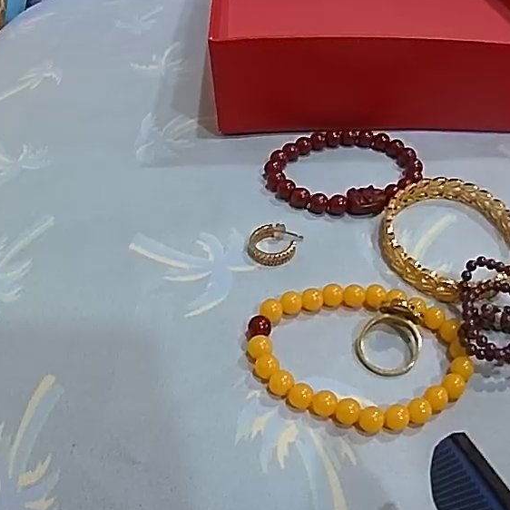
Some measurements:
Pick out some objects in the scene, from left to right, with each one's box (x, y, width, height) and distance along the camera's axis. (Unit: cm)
dark red bead bracelet: [264, 131, 159, 85]; 21.0 cm
gold ring: [354, 302, 68, 76]; 17.6 cm

